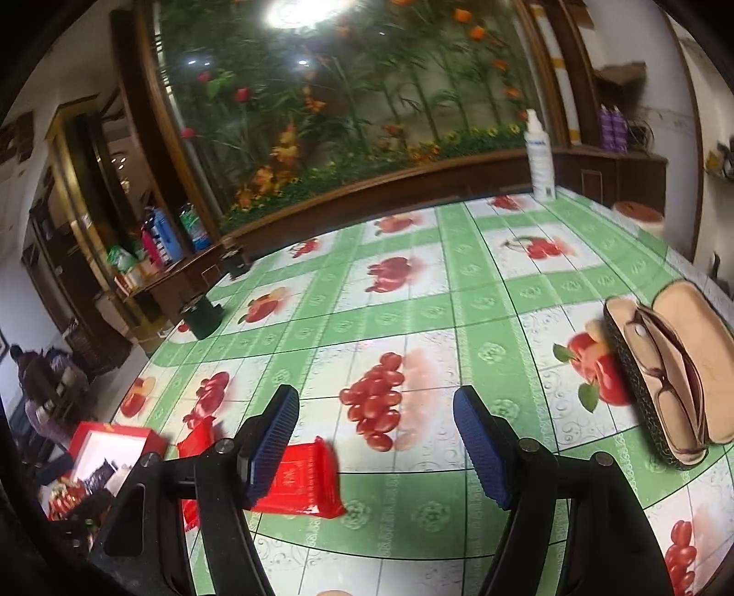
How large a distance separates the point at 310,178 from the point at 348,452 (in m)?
1.264

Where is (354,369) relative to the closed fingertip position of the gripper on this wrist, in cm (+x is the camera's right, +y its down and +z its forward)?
(-1.9, 1.2, 12.1)

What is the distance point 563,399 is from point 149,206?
212.6cm

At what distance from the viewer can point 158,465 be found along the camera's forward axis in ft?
0.192

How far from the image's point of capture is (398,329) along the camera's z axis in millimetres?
276

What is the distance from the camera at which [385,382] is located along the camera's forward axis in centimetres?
22.6

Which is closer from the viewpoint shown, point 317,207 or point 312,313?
point 312,313

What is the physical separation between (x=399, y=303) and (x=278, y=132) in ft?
3.856

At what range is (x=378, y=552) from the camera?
4.74 inches

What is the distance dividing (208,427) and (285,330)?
159 millimetres

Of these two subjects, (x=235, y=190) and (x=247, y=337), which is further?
(x=235, y=190)

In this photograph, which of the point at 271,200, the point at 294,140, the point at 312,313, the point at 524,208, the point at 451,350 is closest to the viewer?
the point at 451,350

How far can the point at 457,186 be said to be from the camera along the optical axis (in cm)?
106.3

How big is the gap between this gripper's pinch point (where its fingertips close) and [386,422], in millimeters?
79

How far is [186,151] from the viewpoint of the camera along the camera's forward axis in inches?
41.15

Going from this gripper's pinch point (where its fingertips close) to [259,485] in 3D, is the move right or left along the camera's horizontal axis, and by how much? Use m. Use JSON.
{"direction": "left", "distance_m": 0.035}

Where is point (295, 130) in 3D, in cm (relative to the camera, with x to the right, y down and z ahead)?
(-34.9, -81.6, 101.6)

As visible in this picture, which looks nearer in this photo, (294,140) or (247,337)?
(247,337)

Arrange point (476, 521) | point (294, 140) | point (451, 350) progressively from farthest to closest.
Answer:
point (294, 140), point (451, 350), point (476, 521)

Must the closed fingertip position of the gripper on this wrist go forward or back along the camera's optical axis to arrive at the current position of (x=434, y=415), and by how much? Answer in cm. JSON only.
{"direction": "forward", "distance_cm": 5.9}

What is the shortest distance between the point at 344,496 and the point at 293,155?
4.252 feet

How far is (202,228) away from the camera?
126.9 centimetres

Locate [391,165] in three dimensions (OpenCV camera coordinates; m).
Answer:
(0.073, -0.653, 1.101)

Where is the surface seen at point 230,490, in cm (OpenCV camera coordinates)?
(-3.6, 4.4, 5.4)

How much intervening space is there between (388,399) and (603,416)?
6.39 inches

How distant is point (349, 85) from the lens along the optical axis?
899 millimetres

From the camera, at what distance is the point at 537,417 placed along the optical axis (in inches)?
6.15
